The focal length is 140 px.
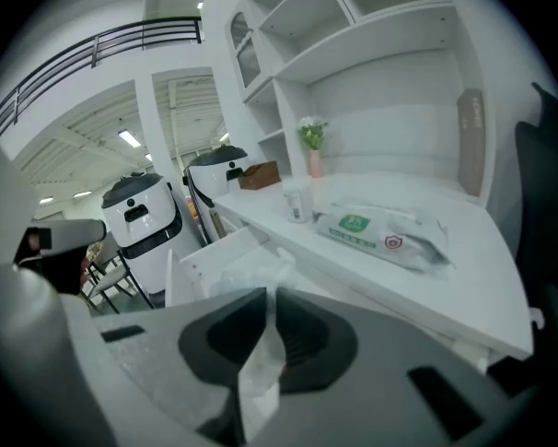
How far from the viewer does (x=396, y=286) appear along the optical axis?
0.379 ft

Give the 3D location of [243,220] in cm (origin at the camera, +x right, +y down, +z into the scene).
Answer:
(-11.1, -0.9, 42.8)

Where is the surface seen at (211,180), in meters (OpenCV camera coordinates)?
(-0.513, -0.329, 0.965)

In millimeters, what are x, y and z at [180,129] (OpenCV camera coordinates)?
(-2525, -2412, 2676)

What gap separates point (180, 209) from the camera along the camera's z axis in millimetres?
1373

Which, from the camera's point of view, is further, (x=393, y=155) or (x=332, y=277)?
(x=393, y=155)

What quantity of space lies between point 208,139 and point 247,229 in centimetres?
455.3

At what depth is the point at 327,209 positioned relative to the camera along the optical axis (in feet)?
0.642

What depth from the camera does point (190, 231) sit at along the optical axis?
1018 mm

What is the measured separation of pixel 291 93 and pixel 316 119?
18.2cm

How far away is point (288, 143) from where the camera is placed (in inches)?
22.85

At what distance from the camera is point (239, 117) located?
3.638 feet

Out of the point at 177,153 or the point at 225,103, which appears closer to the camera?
the point at 225,103

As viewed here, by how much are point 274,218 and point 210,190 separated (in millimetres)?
880

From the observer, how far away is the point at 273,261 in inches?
15.03

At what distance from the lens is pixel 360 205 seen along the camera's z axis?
0.183 meters

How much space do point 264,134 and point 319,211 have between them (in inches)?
30.58

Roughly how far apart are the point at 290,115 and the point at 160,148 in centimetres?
145.8

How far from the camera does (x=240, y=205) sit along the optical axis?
49.0cm

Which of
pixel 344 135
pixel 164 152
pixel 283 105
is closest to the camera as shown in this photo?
pixel 283 105

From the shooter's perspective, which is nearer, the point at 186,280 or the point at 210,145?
the point at 186,280

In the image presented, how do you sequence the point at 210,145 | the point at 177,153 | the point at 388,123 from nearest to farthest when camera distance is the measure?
the point at 388,123 < the point at 177,153 < the point at 210,145

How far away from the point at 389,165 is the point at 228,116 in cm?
159.5
